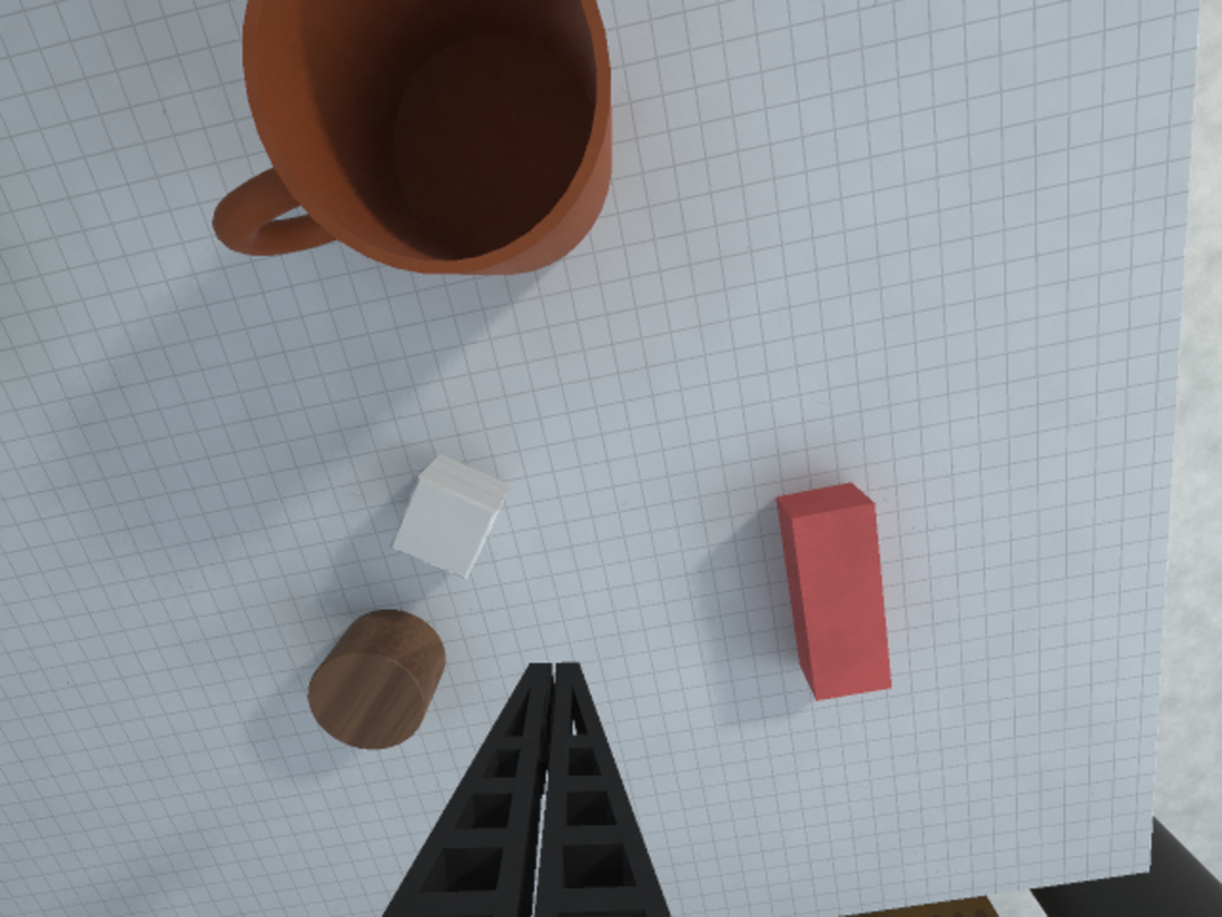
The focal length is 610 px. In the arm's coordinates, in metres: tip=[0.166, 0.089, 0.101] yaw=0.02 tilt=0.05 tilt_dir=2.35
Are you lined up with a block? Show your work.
Block: pixel (449, 516)
Going straight down, the gripper lands at: (581, 498)
Error right in the picture ≈ -0.046 m
Error up in the picture ≈ 0.004 m
Picture right, in the arm's axes = (cos(yaw), sin(yaw)) = (cos(0.02), sin(0.02)) = (1.000, 0.020)
Picture up, in the arm's axes = (-sin(yaw), cos(yaw)) = (-0.020, 1.000)
Move = error right × picture right + error up × picture up = -0.046 × (1.000, 0.020) + 0.004 × (-0.020, 1.000) = (-0.046, 0.003) m
New position = tip + move = (0.166, 0.089) + (-0.046, 0.003) = (0.120, 0.092) m
Length of the move = √((-0.046)² + 0.003²) = 0.046 m
Lined up (within 0.02 m)? 0.046 ≥ 0.02, so no
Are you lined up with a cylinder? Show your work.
Cylinder: pixel (379, 681)
Going straight down, the gripper lands at: (581, 498)
Error right in the picture ≈ -0.079 m
Error up in the picture ≈ -0.064 m
Picture right, in the arm's axes = (cos(yaw), sin(yaw)) = (cos(0.02), sin(0.02)) = (1.000, 0.020)
Picture up, in the arm's axes = (-sin(yaw), cos(yaw)) = (-0.020, 1.000)
Move = error right × picture right + error up × picture up = -0.079 × (1.000, 0.020) + (-0.064) × (-0.020, 1.000) = (-0.078, -0.066) m
New position = tip + move = (0.166, 0.089) + (-0.078, -0.066) = (0.088, 0.023) m
Length of the move = √((-0.078)² + (-0.066)²) = 0.102 m
Lined up (within 0.02 m)? 0.102 ≥ 0.02, so no
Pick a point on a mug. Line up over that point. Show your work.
Mug: pixel (426, 130)
Going straight down, the gripper lands at: (581, 498)
Error right in the picture ≈ -0.050 m
Error up in the picture ≈ 0.136 m
Picture right, in the arm's axes = (cos(yaw), sin(yaw)) = (cos(0.02), sin(0.02)) = (1.000, 0.020)
Picture up, in the arm's axes = (-sin(yaw), cos(yaw)) = (-0.020, 1.000)
Move = error right × picture right + error up × picture up = -0.050 × (1.000, 0.020) + 0.136 × (-0.020, 1.000) = (-0.053, 0.135) m
New position = tip + move = (0.166, 0.089) + (-0.053, 0.135) = (0.113, 0.224) m
Length of the move = √((-0.053)² + 0.135²) = 0.145 m
Lined up before moving (within 0.02 m)? 0.145 ≥ 0.02, so no
